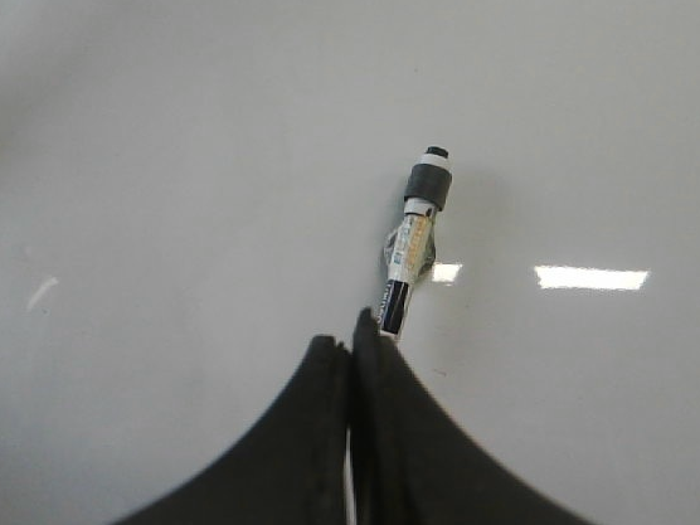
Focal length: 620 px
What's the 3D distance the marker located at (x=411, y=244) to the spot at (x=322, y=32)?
15.4 centimetres

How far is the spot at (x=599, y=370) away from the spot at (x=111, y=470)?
28.5 centimetres

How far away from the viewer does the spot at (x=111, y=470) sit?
36.1 centimetres

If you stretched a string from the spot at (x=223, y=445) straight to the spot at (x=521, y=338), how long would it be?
18.3 centimetres

